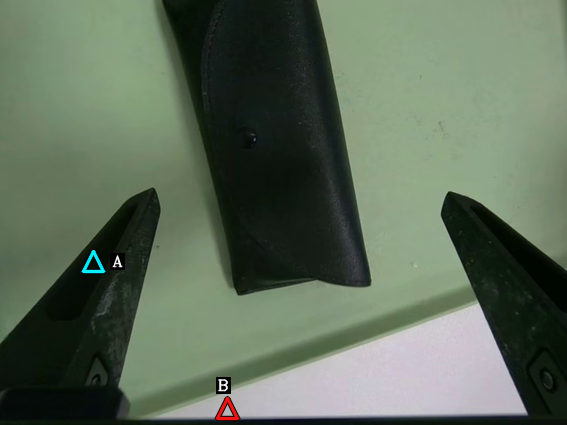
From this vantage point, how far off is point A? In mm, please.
87
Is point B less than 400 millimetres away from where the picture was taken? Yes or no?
yes
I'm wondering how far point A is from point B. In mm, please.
172
